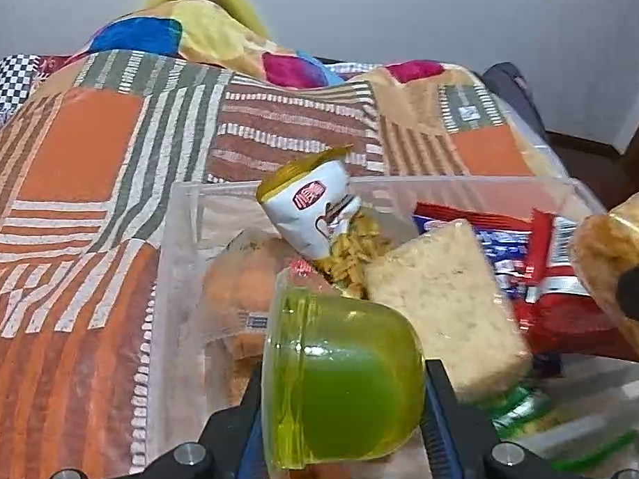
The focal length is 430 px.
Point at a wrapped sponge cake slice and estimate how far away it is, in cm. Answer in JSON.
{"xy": [449, 308], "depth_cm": 17.4}
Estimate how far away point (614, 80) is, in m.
1.65
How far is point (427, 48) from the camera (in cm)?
143.7
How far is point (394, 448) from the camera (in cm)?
10.4
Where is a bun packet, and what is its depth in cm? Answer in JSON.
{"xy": [240, 301], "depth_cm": 16.3}
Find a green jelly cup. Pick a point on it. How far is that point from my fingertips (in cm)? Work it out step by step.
Where the fingertips would meet: at (351, 376), depth ≈ 13.1 cm
Green jelly cup: at (341, 377), depth ≈ 9.7 cm
Ahead = object depth − fingertip depth = 9.7 − 13.1 = -3.4 cm
Right of the fingertips ≈ -0.2 cm
Down from the fingertips ≈ -0.9 cm
Total distance = √(ahead² + right² + down²) = √((-3.4)² + (-0.2)² + (-0.9)²) = 3.5 cm
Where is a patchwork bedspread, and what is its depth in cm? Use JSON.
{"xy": [58, 247], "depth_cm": 31.3}
